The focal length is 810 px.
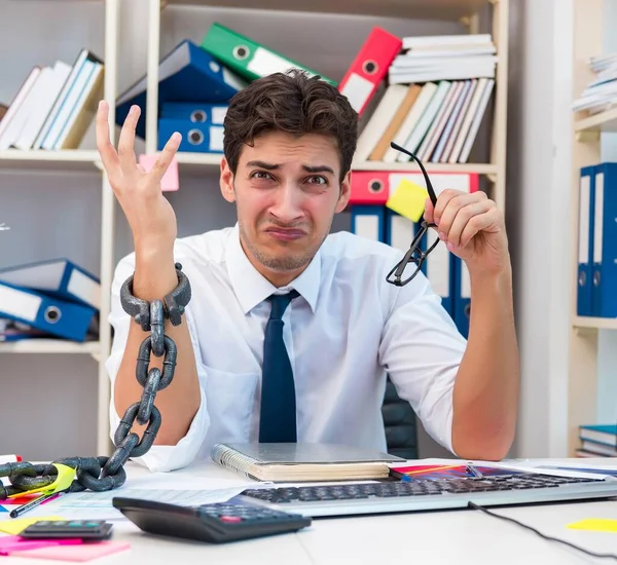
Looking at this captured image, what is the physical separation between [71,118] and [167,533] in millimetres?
1696

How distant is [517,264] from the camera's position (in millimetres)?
2389

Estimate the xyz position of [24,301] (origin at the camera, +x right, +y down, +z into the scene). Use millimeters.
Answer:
(-740, 50, 2109)

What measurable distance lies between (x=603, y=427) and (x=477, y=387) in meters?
0.70

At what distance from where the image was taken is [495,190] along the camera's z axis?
2.32 meters

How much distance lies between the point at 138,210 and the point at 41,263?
1136 mm

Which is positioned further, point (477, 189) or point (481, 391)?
point (477, 189)

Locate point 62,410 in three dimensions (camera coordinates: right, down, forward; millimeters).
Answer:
(-758, 394, 2496)

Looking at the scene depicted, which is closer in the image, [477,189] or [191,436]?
[191,436]

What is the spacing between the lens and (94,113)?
2.41 m

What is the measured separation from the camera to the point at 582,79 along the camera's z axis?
2062 mm

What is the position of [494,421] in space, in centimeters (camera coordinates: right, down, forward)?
(32, 24, 138)

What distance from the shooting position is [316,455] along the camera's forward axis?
44.4 inches

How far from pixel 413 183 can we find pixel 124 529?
1649mm

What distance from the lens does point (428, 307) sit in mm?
1656

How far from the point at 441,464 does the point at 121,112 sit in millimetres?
1548

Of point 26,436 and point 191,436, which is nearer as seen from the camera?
point 191,436

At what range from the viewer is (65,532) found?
72 cm

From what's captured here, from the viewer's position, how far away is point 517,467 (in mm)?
1178

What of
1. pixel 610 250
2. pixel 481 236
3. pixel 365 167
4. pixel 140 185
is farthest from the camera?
pixel 365 167

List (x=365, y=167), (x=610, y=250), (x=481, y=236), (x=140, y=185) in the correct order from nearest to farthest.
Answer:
(x=140, y=185), (x=481, y=236), (x=610, y=250), (x=365, y=167)

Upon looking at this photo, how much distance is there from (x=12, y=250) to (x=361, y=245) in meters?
1.22

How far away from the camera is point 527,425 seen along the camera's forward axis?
227 centimetres
